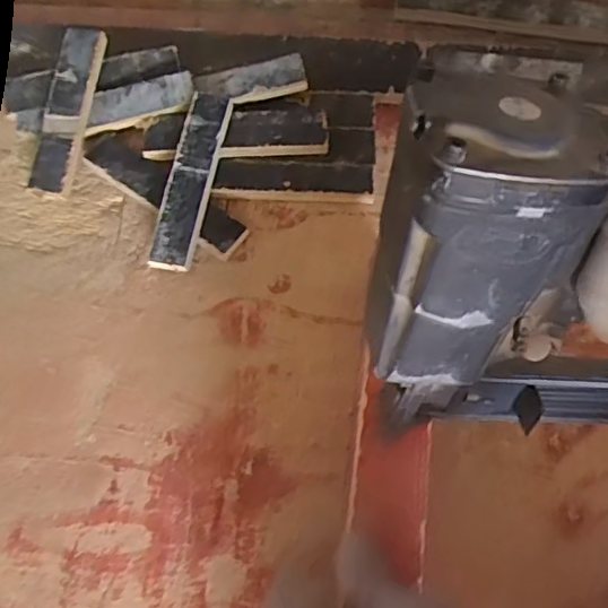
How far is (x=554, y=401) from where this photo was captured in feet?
1.291

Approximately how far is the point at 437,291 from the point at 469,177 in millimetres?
61

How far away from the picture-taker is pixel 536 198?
231 millimetres

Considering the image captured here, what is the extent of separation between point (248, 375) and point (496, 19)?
457 mm

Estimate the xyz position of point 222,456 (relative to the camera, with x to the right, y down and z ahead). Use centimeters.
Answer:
(-6.1, 11.3, 47.3)

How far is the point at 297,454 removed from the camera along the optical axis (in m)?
0.476

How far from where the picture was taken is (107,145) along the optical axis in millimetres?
562

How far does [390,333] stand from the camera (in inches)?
12.21

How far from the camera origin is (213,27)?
0.628 m

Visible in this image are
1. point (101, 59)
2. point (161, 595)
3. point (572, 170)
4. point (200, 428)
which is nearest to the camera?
point (572, 170)

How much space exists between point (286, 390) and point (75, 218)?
0.784ft

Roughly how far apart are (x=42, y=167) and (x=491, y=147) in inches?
16.82

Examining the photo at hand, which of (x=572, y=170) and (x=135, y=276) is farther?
(x=135, y=276)

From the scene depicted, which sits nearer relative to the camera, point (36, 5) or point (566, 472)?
point (566, 472)

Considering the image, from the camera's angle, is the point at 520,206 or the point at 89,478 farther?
the point at 89,478

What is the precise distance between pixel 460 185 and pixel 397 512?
0.826 ft

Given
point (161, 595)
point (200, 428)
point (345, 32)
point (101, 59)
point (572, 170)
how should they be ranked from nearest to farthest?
point (572, 170) < point (161, 595) < point (200, 428) < point (101, 59) < point (345, 32)

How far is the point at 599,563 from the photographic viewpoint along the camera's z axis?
459 mm

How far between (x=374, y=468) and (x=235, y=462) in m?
0.113

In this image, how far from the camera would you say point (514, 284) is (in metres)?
0.269

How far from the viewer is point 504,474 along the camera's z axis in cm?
48.0

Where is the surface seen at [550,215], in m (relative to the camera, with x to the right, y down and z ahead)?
(0.093, -0.033, 0.238)

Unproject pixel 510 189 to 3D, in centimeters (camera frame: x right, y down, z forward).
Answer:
(7.4, -4.1, 22.7)
